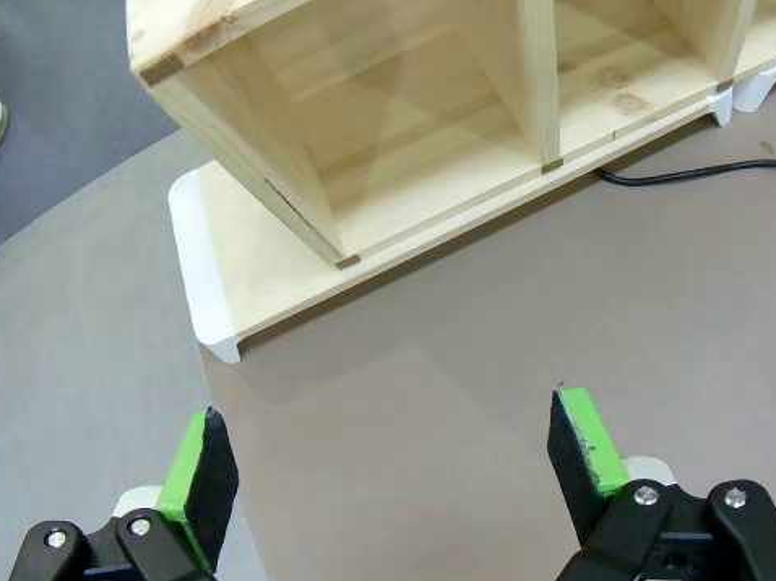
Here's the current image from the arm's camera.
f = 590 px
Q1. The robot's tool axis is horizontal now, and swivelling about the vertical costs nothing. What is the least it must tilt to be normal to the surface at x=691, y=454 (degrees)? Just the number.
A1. 90

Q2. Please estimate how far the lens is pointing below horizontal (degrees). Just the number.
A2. 66

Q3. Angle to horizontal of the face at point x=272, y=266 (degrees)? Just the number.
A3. 1

